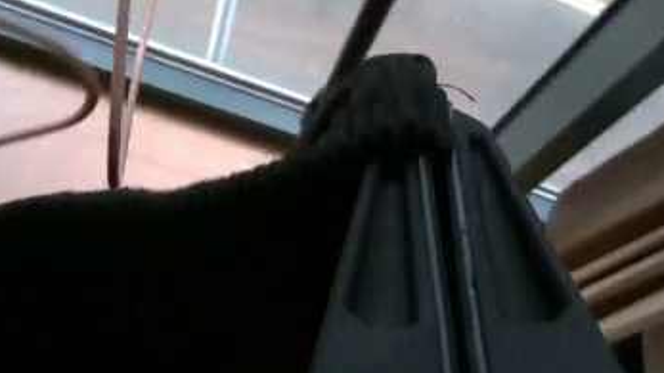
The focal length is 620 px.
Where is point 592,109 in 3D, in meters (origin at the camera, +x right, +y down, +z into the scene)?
(0.449, -0.132, 1.021)

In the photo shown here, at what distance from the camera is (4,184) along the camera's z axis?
113.5 cm

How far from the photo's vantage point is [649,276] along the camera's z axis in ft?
3.707

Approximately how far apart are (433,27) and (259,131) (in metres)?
0.434

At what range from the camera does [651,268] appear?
111.6cm

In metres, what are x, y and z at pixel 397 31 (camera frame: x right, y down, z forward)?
(0.139, -0.328, 1.278)

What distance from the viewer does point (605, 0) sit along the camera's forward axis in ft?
3.606

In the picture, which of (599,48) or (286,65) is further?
(286,65)

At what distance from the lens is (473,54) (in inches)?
51.21

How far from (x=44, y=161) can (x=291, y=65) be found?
1.837 ft

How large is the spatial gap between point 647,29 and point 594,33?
158 millimetres

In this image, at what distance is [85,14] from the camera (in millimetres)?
1394

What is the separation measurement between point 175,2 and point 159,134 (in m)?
0.287

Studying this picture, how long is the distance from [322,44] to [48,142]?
1.902 ft

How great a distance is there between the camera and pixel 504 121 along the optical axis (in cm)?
132.2

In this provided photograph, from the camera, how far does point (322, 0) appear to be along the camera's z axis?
4.080ft

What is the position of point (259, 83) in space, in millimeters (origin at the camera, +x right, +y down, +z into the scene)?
(-162, -239, 1421)

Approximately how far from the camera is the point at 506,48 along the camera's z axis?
1.265 m

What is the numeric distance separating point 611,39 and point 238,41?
79.3 centimetres
